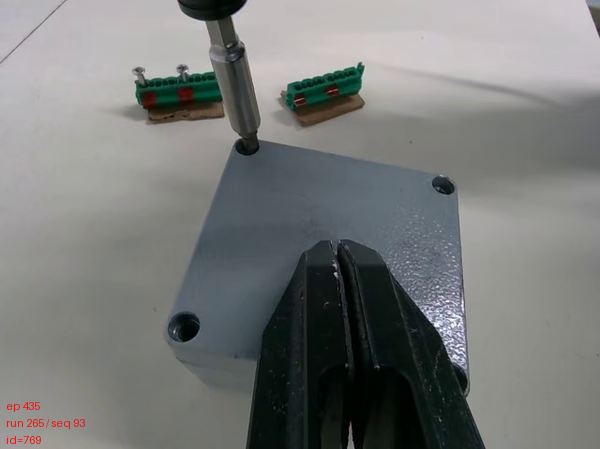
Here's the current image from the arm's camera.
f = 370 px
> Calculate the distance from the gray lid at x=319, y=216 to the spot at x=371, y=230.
1.5 centimetres
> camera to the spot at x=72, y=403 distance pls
11.5 centimetres
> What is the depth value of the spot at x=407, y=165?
18.8 centimetres
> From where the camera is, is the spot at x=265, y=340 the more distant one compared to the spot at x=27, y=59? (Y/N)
N
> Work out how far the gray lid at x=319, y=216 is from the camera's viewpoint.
10.6 centimetres
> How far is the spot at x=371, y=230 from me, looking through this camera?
10.5 centimetres
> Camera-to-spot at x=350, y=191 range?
11.2 centimetres
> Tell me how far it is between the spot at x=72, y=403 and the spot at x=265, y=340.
8.7 centimetres
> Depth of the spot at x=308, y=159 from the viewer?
11.8 centimetres
